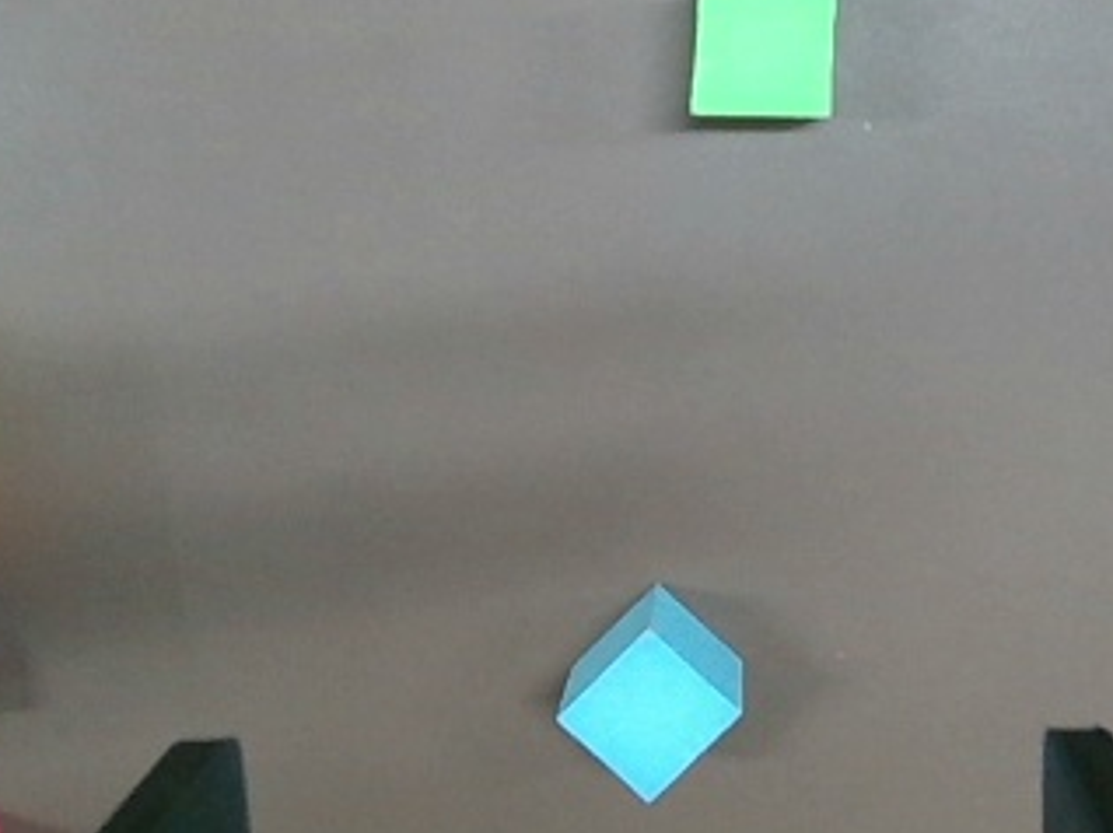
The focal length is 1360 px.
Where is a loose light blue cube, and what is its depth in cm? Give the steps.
Position in the image: (649, 698)
Edges: (593, 753), (712, 634)
Span in the image = √((712 - 593)² + (753 - 634)²) = 168 px
Actual span ≈ 7.5 cm
Depth = focal length · actual span / span in the image = 1360 · 7.5 / 168 = 60.7 cm
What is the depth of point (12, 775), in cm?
67.1
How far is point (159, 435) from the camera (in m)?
0.653
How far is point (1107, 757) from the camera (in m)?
0.140
